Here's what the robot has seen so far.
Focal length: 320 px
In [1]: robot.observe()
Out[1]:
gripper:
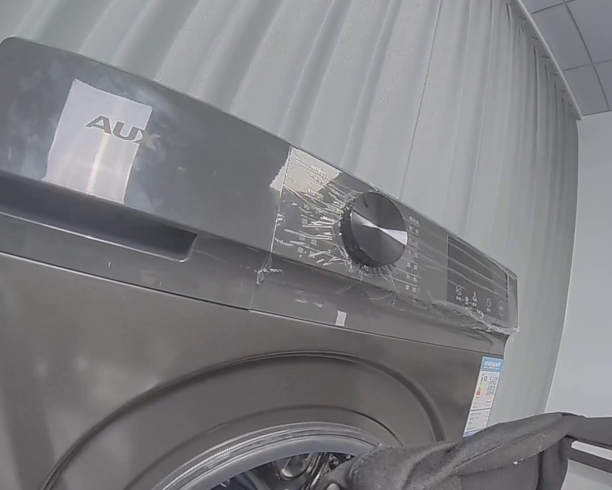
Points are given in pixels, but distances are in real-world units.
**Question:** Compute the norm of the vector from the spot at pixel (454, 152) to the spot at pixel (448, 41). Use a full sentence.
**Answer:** Taking depth into account, the spot at pixel (454, 152) and the spot at pixel (448, 41) are 548mm apart.

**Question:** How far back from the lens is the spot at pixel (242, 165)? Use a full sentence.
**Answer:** The camera depth at the spot at pixel (242, 165) is 211mm.

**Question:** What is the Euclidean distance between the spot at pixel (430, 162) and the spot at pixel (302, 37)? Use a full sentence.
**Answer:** The spot at pixel (302, 37) lies at a distance from the spot at pixel (430, 162) of about 603mm.

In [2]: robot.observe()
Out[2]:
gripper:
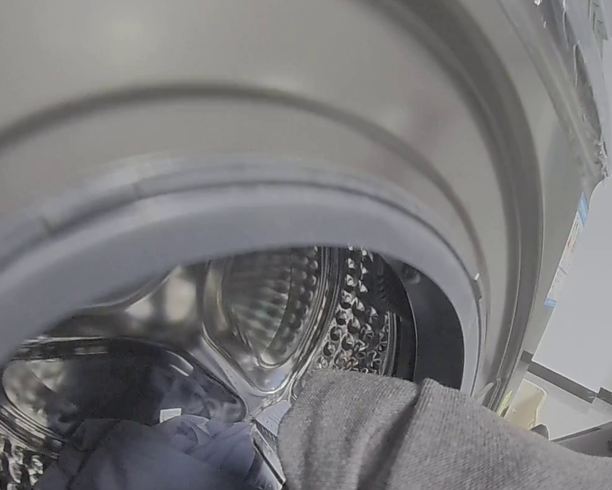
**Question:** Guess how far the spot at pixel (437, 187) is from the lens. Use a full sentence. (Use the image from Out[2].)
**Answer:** The distance between the camera and the spot at pixel (437, 187) comes out to 127mm.

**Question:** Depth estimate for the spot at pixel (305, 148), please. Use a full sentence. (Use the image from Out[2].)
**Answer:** The camera sees the spot at pixel (305, 148) at a depth of 92mm.

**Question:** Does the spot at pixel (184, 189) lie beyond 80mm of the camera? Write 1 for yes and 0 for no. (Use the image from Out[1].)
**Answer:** 1

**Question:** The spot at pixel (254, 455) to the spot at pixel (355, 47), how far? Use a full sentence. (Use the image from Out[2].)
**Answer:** Going straight from the spot at pixel (254, 455) to the spot at pixel (355, 47) covers 483mm.

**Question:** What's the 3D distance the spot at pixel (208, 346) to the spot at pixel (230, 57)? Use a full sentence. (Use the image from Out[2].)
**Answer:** Measured point to point, the spot at pixel (208, 346) and the spot at pixel (230, 57) are 385mm apart.

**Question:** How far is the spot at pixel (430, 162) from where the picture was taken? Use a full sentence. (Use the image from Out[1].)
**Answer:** From the look of it, the spot at pixel (430, 162) is 1105mm from the camera.

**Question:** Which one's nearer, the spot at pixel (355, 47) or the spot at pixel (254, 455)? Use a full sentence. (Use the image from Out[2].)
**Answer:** Looking at the spot at pixel (355, 47) and the spot at pixel (254, 455), the camera sits closer to the spot at pixel (355, 47).

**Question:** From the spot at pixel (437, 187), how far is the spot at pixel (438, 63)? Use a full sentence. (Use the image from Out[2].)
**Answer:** The Euclidean distance from the spot at pixel (437, 187) to the spot at pixel (438, 63) measures 49mm.

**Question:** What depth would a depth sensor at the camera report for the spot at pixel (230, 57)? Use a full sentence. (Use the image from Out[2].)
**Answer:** The spot at pixel (230, 57) has a depth from the camera of 75mm.

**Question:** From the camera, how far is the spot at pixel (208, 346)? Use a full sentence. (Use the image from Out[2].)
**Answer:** The spot at pixel (208, 346) sits 400mm from the camera.

